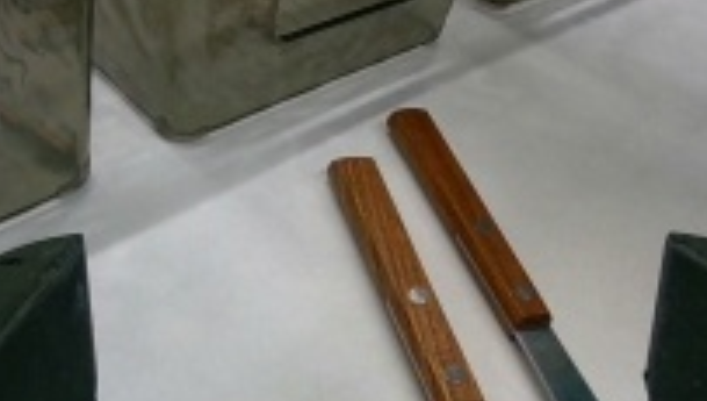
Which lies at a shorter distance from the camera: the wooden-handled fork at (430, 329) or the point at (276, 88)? wooden-handled fork at (430, 329)
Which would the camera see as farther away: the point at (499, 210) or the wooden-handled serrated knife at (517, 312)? point at (499, 210)
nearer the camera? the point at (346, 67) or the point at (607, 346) point at (607, 346)
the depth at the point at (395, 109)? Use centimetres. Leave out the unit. 30.0
